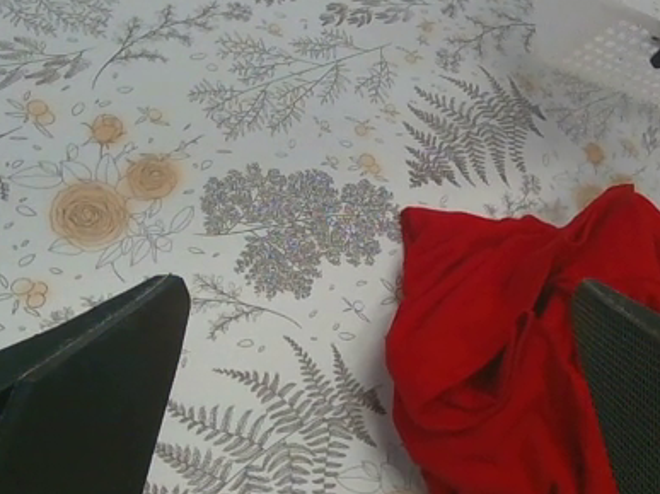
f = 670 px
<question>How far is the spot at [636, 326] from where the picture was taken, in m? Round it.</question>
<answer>0.11m</answer>
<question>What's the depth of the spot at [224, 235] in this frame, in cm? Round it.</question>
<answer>39cm</answer>
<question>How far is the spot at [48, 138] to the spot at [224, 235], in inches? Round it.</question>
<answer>4in</answer>
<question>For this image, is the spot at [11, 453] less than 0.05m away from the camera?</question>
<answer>no</answer>
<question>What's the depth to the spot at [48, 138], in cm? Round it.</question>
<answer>38cm</answer>
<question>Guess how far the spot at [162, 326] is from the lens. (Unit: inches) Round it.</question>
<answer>6in</answer>
